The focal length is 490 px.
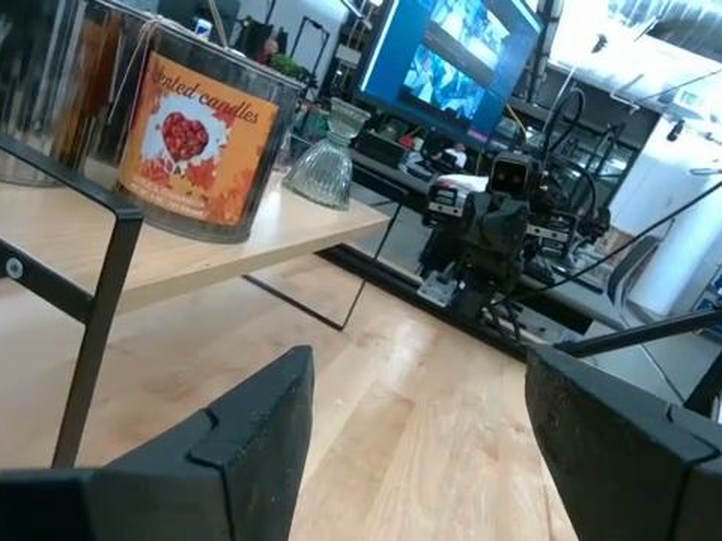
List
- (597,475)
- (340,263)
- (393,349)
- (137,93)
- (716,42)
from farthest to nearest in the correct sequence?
(716,42), (340,263), (393,349), (137,93), (597,475)

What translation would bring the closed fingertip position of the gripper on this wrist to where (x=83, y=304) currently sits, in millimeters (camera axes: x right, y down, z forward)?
(-108, -9, 59)

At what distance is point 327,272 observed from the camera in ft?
2.45

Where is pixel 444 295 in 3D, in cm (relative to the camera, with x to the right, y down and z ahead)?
(13.8, 4.1, 80.1)

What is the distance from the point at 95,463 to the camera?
28.2cm

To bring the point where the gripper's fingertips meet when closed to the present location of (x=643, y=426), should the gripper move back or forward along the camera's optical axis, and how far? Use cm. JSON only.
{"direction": "back", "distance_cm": 4.3}

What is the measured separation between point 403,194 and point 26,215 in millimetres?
944

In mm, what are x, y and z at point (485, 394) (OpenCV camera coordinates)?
(149, 149, 579)

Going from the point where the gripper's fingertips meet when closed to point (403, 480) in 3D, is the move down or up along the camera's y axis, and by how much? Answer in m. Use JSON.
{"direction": "down", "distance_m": 0.144}

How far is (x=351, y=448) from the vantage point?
0.39 meters

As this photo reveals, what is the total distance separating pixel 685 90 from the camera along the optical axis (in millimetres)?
4084

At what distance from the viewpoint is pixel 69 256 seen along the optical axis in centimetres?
18.6

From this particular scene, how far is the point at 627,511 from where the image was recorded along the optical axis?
0.07 m

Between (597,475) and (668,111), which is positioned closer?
(597,475)

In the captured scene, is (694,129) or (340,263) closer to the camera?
(340,263)

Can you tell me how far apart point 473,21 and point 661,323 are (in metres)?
0.88

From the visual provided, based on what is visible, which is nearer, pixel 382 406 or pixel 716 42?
pixel 382 406

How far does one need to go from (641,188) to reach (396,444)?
4.76 m

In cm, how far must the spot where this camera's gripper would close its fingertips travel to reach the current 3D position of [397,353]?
48.6

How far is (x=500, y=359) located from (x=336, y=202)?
0.39 metres

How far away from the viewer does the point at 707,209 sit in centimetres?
410.2

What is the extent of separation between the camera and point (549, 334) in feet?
3.19

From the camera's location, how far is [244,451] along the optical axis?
65mm

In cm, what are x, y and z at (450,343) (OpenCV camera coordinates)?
(12.7, 10.4, 68.9)

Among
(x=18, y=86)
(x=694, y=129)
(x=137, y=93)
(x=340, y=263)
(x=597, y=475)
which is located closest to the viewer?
(x=597, y=475)

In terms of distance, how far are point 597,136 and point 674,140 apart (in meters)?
0.63

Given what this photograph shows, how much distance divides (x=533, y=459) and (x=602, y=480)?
464 mm
